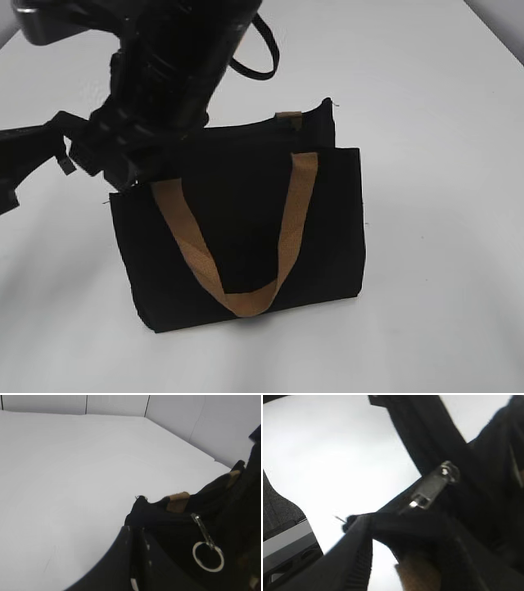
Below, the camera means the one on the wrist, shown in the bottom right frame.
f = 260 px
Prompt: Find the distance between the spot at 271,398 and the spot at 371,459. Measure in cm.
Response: 16.3 centimetres

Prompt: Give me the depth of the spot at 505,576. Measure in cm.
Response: 7.2 centimetres

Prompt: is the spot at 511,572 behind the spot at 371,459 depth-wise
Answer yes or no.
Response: no

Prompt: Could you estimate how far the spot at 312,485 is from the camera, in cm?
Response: 35.1 centimetres

